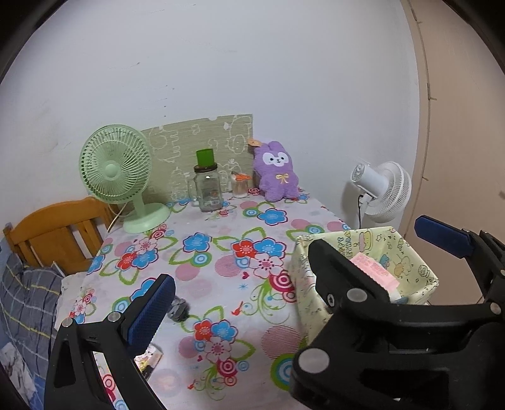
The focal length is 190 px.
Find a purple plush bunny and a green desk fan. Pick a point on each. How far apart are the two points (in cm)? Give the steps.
Purple plush bunny: pixel (278, 172), depth ≈ 61.0 cm
Green desk fan: pixel (115, 167), depth ≈ 36.5 cm
Difference in the image plane ≈ 41.1 cm
Depth difference = 61.0 − 36.5 = 24.5 cm
Straight-line distance = √(difference in the image plane² + depth difference²) = √(41.1² + 24.5²) = 47.8 cm
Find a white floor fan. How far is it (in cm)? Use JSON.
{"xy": [381, 189], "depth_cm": 68.2}
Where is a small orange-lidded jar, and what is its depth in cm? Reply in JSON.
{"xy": [239, 184], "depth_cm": 63.8}
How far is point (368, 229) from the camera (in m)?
0.291
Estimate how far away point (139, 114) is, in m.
0.499
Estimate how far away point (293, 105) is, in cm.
62.8
